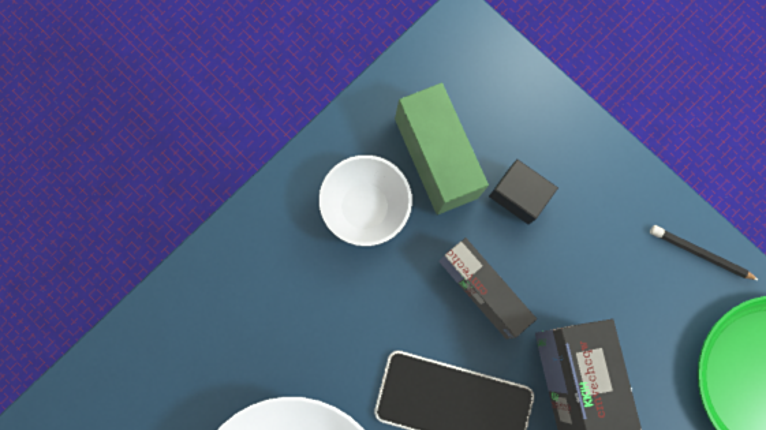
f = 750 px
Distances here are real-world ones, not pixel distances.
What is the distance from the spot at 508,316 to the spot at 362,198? 19 cm
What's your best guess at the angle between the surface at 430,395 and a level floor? 0°
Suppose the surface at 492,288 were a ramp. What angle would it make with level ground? 0°
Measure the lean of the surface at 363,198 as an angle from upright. 90°
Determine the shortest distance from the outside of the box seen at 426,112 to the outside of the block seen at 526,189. 1 cm
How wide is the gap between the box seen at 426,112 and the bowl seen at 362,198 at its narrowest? 2 cm
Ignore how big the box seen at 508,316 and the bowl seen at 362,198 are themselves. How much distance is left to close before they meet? 5 cm
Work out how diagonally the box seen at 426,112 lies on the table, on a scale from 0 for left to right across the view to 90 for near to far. 67°
